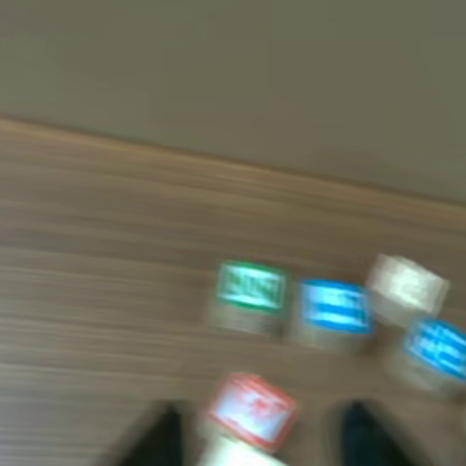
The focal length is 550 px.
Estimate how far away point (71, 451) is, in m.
0.274
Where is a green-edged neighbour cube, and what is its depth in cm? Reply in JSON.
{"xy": [248, 290], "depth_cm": 31.6}
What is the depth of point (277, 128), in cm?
38.4
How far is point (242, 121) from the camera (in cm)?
38.0
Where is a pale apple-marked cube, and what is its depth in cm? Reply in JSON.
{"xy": [406, 289], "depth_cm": 34.1}
